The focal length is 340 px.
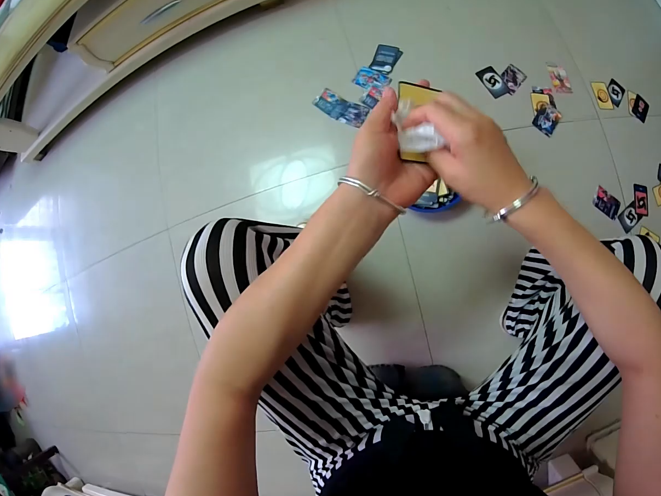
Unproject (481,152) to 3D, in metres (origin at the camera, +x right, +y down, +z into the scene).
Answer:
(0.114, -0.077, 0.234)

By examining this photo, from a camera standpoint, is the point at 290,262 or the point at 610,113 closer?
the point at 290,262

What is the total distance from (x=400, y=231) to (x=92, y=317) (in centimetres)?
104.1

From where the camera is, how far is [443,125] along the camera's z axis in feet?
0.81

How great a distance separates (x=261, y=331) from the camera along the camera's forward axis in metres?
0.27

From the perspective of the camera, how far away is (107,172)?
88.8 centimetres

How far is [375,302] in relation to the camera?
0.73 m

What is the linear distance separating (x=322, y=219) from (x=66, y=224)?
118.0cm

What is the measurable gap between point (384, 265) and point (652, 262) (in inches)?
21.39

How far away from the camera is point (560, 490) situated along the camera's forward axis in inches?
17.54

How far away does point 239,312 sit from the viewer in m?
0.29

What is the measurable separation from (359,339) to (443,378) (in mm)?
207

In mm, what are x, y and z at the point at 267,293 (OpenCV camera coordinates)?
(-54, 38, 283)

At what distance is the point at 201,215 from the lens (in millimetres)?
851

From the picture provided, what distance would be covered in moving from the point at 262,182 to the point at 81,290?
78.2cm

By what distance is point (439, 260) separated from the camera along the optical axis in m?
0.71

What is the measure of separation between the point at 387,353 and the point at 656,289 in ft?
1.92

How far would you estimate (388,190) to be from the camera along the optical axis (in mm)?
280

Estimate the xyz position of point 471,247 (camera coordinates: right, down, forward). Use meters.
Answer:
(0.306, -0.005, 0.690)
